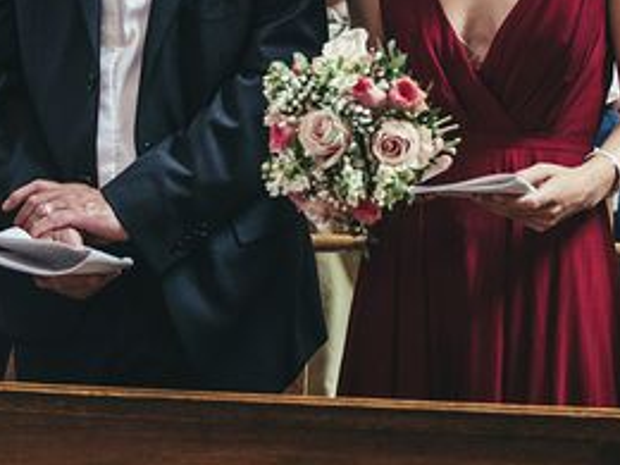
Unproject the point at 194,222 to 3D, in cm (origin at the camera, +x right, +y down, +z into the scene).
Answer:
(-17, -1, 292)

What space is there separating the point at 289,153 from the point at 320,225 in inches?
4.7

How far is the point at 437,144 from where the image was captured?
9.23ft

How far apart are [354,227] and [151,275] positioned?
312 mm

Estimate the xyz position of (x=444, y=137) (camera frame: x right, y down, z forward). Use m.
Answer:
(0.21, -0.15, 3.11)

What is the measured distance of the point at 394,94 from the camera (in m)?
2.77

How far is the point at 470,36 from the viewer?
3123 millimetres

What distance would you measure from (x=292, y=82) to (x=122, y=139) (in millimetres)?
351

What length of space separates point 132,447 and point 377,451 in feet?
1.04

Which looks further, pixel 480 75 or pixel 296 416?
pixel 480 75

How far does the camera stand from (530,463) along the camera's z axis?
8.15 feet

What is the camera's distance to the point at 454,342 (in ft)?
10.1

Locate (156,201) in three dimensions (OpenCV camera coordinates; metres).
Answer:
(-0.23, -0.05, 2.87)

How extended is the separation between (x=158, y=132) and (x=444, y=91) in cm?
46

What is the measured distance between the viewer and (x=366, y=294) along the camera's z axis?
10.3 feet

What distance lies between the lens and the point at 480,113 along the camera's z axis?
3.08m

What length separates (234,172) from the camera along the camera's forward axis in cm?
291

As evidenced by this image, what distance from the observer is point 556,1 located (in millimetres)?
3059

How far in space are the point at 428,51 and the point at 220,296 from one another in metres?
0.52

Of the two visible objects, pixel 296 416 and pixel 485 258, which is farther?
pixel 485 258
